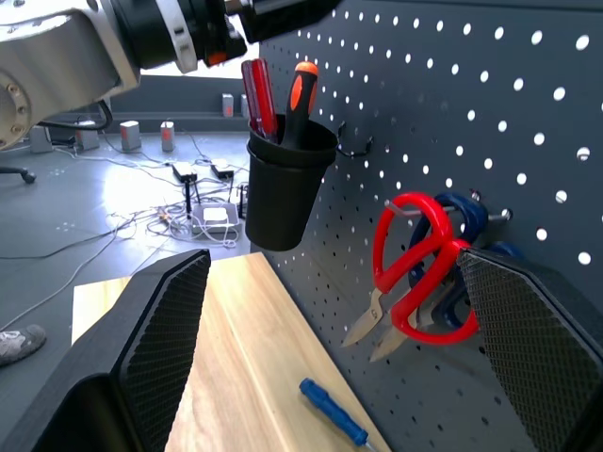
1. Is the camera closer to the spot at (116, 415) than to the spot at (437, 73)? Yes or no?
yes
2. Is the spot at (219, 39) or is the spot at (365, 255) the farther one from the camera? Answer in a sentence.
Depth comparison of the spot at (219, 39) and the spot at (365, 255): the farther is the spot at (365, 255).
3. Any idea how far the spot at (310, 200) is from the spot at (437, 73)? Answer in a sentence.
The direct distance between the spot at (310, 200) and the spot at (437, 73) works out to 0.159 m.
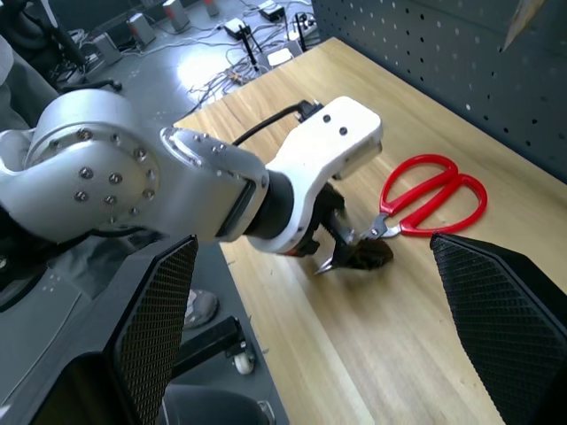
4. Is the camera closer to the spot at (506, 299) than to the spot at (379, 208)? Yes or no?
yes
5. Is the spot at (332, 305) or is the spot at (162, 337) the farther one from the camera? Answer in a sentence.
Depth comparison of the spot at (332, 305) and the spot at (162, 337): the farther is the spot at (332, 305).
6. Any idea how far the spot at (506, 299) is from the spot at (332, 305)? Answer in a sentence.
The direct distance between the spot at (506, 299) and the spot at (332, 305) works out to 0.215 m.
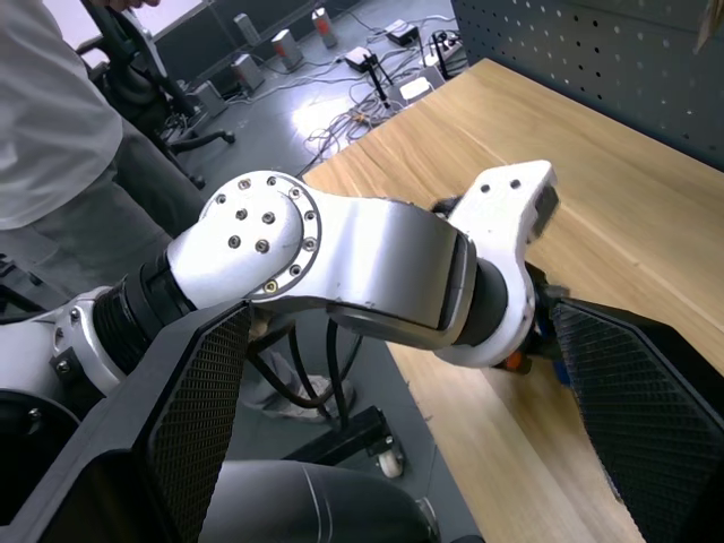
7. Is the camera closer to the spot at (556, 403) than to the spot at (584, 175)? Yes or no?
yes
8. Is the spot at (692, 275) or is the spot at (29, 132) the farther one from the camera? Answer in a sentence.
Depth comparison of the spot at (692, 275) and the spot at (29, 132): the farther is the spot at (29, 132).
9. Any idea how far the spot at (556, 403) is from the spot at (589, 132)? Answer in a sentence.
The direct distance between the spot at (556, 403) and the spot at (589, 132) works out to 0.268 m.
